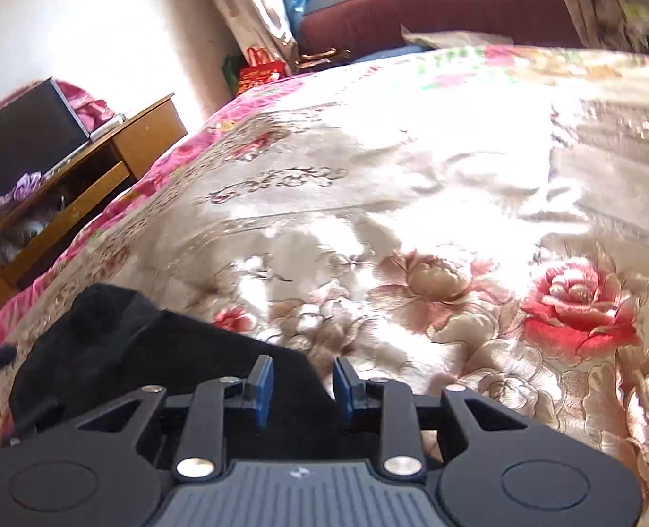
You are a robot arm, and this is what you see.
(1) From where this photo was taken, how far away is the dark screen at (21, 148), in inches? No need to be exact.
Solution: About 39 in.
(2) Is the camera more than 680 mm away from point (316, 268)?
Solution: No.
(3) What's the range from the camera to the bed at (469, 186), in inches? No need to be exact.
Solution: The depth is 13 in.
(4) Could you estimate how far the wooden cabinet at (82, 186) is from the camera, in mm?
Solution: About 1097 mm.
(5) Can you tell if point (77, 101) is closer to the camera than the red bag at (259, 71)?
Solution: Yes.
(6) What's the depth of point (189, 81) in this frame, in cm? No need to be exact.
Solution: Close to 186 cm.
